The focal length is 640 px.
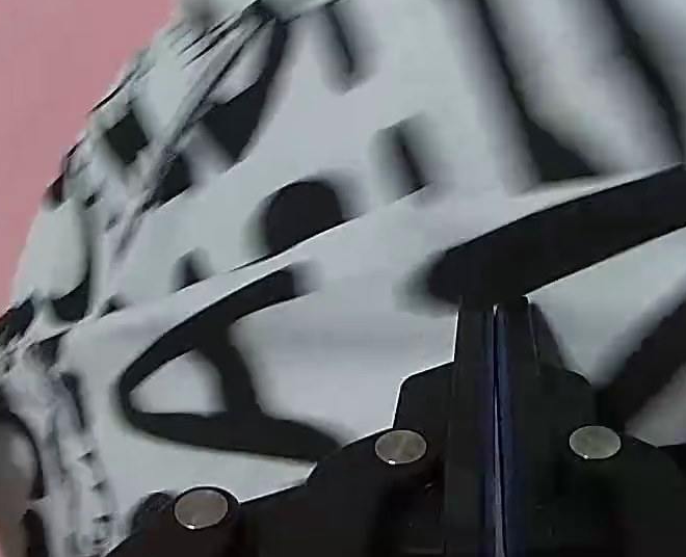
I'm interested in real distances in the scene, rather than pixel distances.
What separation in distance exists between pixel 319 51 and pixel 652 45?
10.5cm

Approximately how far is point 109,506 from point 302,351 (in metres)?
0.14

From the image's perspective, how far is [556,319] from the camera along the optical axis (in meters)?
0.13

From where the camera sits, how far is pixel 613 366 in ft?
0.39

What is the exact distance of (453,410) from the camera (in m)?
0.10

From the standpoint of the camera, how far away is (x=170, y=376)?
221mm

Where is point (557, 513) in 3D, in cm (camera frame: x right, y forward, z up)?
(2.6, 7.4, -3.1)

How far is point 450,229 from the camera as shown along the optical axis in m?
0.15

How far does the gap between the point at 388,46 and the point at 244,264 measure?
0.263 ft

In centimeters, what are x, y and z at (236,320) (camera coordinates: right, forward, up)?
(-3.4, 19.8, -1.4)

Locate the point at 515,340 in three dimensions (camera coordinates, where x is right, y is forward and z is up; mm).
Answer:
(30, 108, -11)

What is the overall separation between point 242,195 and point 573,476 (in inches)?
5.94

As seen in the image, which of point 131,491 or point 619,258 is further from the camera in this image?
point 131,491

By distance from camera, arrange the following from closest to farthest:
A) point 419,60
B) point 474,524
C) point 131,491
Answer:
1. point 474,524
2. point 419,60
3. point 131,491

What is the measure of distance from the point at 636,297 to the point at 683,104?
4.1cm

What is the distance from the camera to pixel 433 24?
0.16m

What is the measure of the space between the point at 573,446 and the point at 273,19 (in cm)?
18.1

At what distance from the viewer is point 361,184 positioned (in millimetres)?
169

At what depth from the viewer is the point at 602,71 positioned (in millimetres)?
125

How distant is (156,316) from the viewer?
0.23m

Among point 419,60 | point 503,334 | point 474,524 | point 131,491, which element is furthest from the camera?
point 131,491

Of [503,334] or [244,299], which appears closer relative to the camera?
[503,334]
